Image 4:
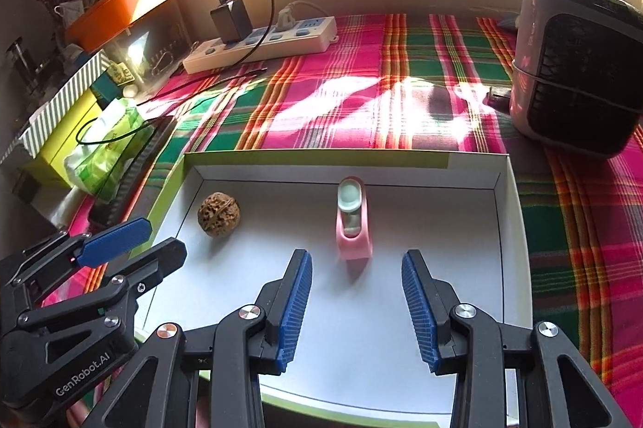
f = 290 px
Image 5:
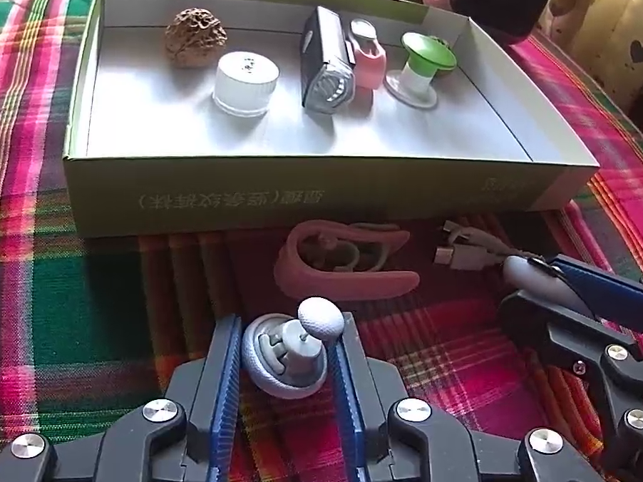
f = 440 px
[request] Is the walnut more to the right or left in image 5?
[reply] left
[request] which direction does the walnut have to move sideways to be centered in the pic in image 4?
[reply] right
